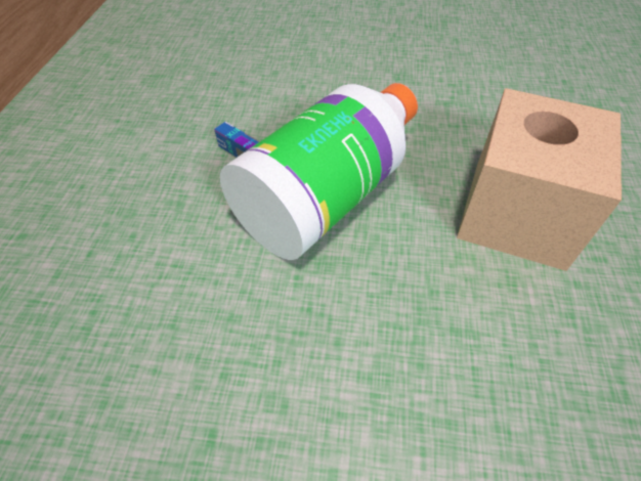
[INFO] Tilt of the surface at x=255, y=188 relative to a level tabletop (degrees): 90
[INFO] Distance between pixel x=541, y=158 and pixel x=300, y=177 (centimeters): 13.4
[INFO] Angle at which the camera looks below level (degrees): 53
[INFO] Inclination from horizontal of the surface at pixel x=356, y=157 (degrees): 51
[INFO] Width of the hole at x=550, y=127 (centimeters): 3.2
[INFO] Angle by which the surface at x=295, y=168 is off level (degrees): 22
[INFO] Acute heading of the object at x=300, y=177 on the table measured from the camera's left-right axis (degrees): 49
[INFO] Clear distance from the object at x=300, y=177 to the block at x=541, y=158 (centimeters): 4.9
